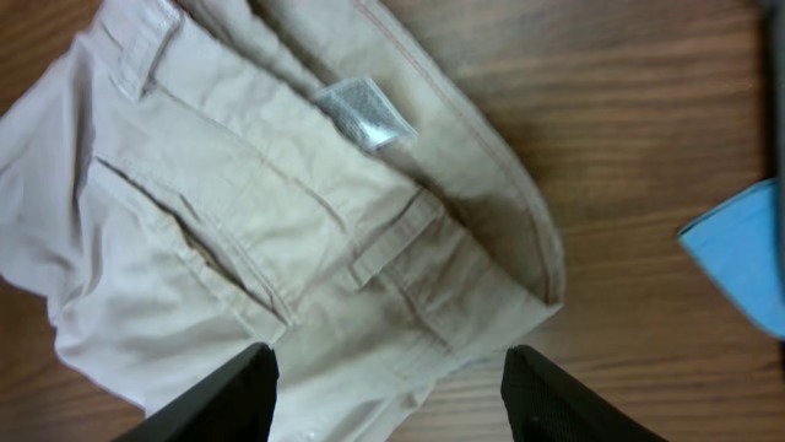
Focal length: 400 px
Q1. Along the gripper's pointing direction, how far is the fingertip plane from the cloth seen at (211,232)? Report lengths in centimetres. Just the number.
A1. 13

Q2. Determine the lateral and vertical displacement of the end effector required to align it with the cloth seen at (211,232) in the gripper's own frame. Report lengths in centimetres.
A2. left by 10, down by 3

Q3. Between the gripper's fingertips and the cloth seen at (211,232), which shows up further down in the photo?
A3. the gripper's fingertips

